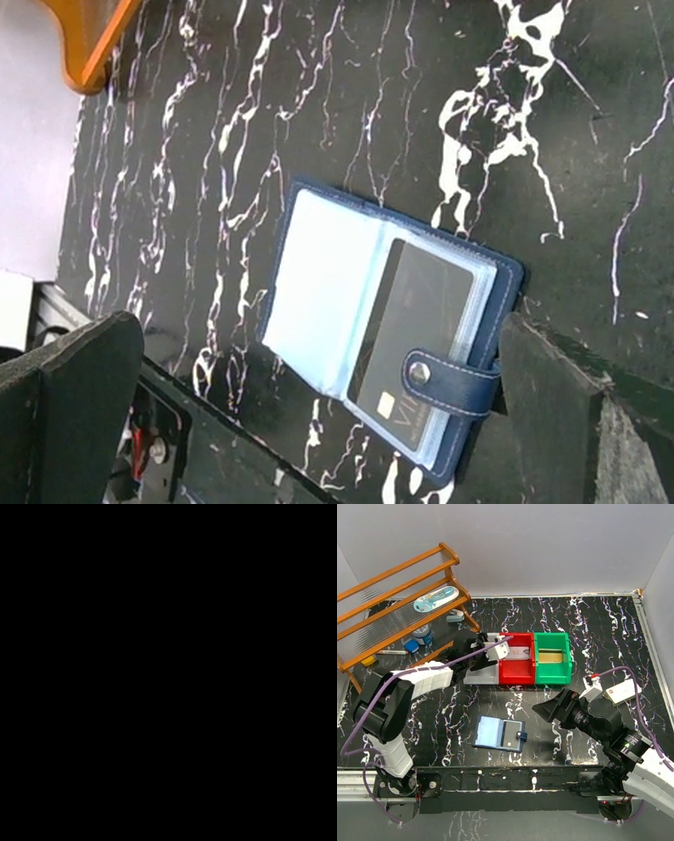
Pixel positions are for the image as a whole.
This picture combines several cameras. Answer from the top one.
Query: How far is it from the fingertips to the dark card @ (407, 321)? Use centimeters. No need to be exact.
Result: Approximately 15 cm.
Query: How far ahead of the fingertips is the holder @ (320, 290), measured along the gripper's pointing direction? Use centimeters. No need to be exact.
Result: I'd say 12 cm.
